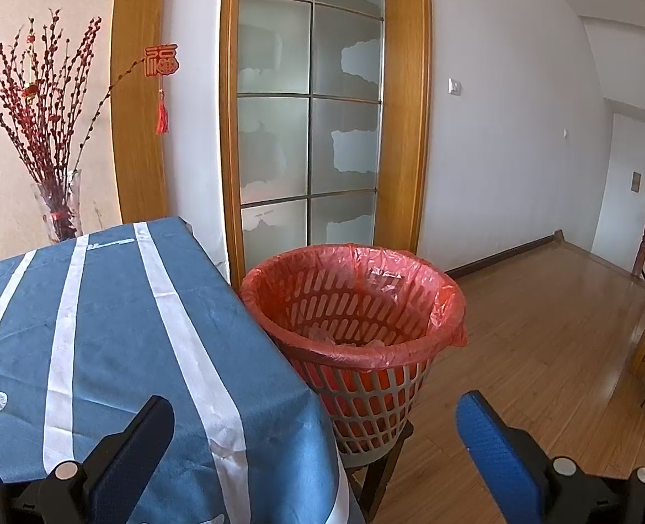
| measured depth of the surface at (372, 429) | 403 millimetres |
| the surface at (401, 374) distance from lens | 357 millimetres |
| the surface at (115, 369) depth | 254 millimetres |
